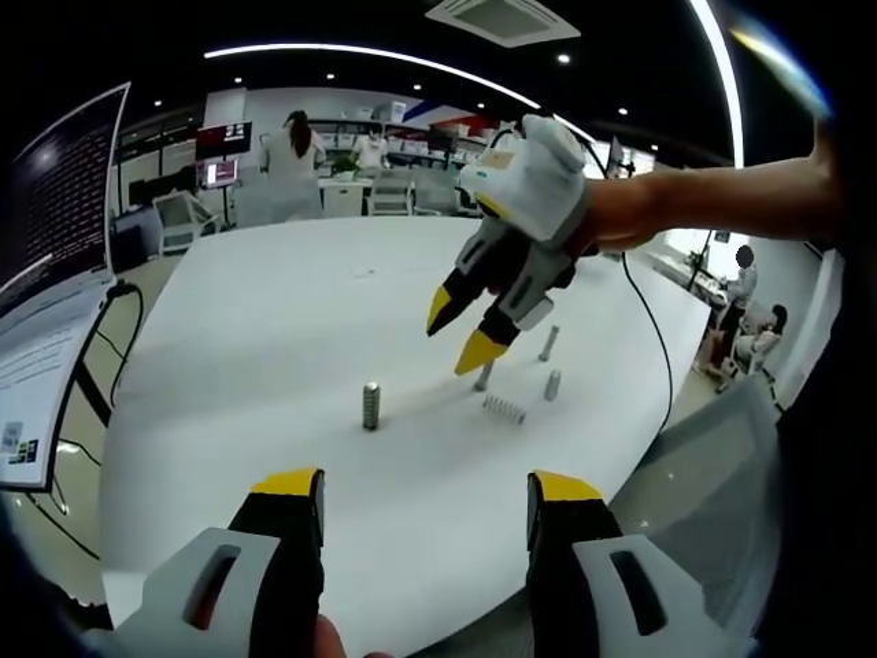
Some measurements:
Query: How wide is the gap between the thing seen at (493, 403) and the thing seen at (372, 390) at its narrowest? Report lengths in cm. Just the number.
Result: 12.5
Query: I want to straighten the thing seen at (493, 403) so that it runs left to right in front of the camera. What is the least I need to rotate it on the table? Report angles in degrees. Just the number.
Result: 29
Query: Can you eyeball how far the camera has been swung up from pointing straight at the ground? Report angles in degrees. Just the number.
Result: 58
